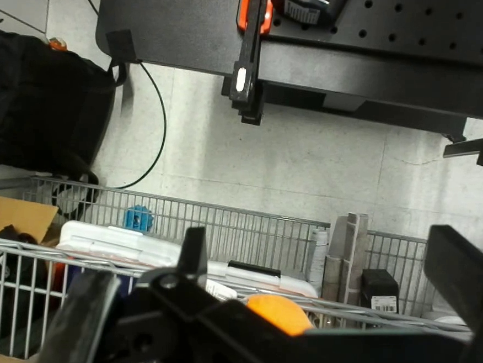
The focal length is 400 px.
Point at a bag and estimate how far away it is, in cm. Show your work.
Location: (32, 119)
Endpoints: (12, 166), (45, 42)
Apparent span = sqrt((45 - 12)^2 + (166 - 42)^2) = 128 px
Actual span: about 28.0 cm
Distance from the camera = focal length * actual span / apparent span = 400 * 28.0 / 128 = 87.5 cm
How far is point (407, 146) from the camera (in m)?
1.078
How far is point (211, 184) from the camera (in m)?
1.186
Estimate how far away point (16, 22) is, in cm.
104.5
